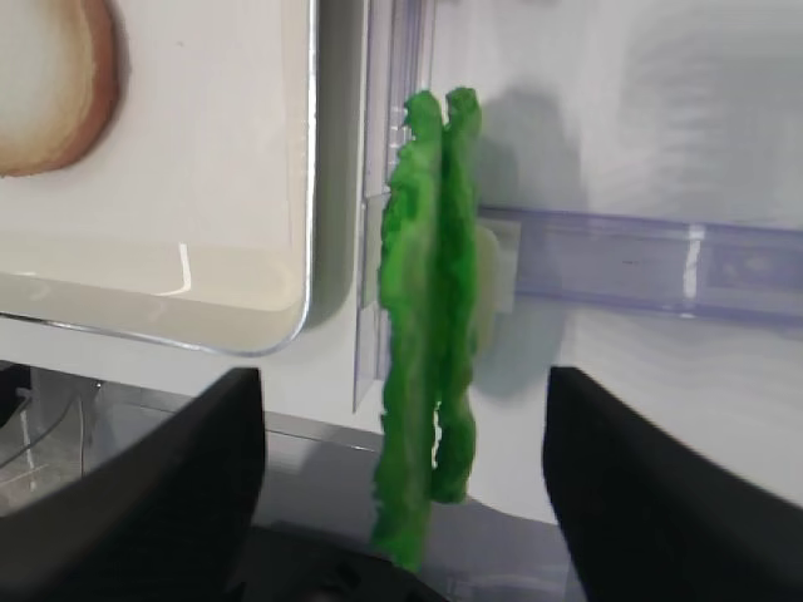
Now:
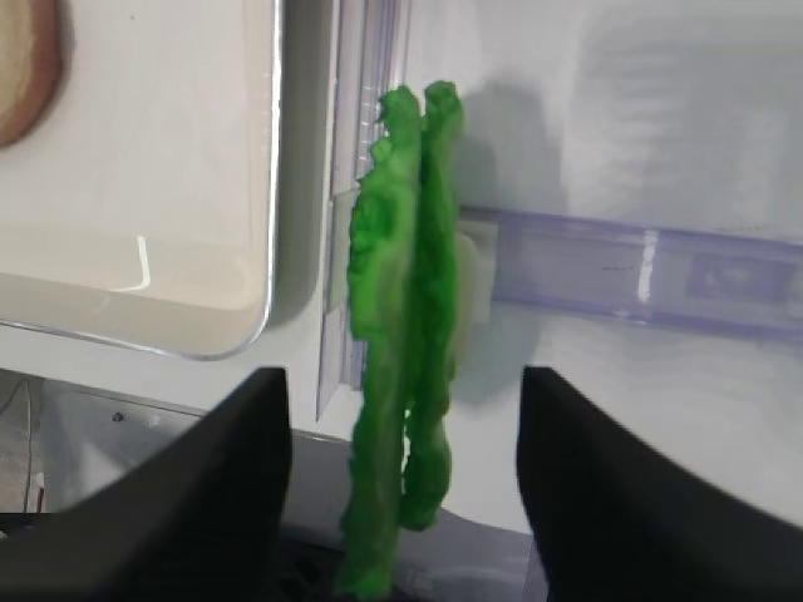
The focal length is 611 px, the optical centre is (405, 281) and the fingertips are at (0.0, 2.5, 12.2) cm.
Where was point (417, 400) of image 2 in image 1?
[442, 373]
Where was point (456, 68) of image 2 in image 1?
[478, 76]
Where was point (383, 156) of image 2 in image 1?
[407, 151]
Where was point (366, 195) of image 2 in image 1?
[394, 191]
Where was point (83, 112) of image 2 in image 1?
[137, 132]
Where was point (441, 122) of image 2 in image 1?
[460, 122]
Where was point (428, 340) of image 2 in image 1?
[451, 317]
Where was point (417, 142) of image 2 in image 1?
[437, 138]
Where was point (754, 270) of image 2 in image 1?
[774, 259]
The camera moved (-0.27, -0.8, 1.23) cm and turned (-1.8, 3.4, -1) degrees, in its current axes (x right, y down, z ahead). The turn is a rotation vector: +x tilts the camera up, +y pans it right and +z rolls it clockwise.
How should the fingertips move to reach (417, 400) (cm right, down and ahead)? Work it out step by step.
Same point in image 1: (442, 373)
Lens distortion: small
Corrected for the turn = (442, 373) rotated by (1.8, -3.4, 1) degrees = (404, 354)
Disparity in y = 354 - 400 = -46 px
Pixels from centre = 354 - 281 = 73 px
Depth = (focal length * move down - pixels from centre * move ahead) / disparity = (611 * (-0.8) - 73 * 1.23) / (-46) = (-488.8 - 89.79) / (-46) = -578.59 / (-46) = 12.6 cm
Right of the camera = (x - centre x) * depth / focal length = (417 - 405) * 12.6 / 611 = 0.2 cm
Down from the camera = (y - centre y) * depth / focal length = (400 - 281) * 12.6 / 611 = 2.5 cm
Offset = (right, down, depth) - fingertips = (0.2, 2.5, 12.6) - (0.0, 2.5, 12.2) = (0.2, 0.0, 0.4) cm
Would closing now pinch that exact spot? yes
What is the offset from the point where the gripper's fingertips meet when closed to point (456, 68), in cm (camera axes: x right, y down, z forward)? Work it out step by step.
Same point in image 1: (478, 76)
Lens distortion: small
Corrected for the turn = (478, 76) rotated by (1.8, -3.4, 1) degrees = (446, 57)
Disparity in y = 57 - 68 = -11 px
Pixels from centre = 57 - 281 = -224 px
Depth = (focal length * move down - pixels from centre * move ahead) / disparity = (611 * (-0.8) - (-224) * 1.23) / (-11) = (-488.8 - (-275.52)) / (-11) = -213.28 / (-11) = 19.4 cm
Right of the camera = (x - centre x) * depth / focal length = (456 - 405) * 19.4 / 611 = 1.6 cm
Down from the camera = (y - centre y) * depth / focal length = (68 - 281) * 19.4 / 611 = -6.8 cm
Offset = (right, down, depth) - fingertips = (1.6, -6.8, 19.4) - (0.0, 2.5, 12.2) = (1.6, -9.3, 7.2) cm
Would closing now pinch that exact spot? no
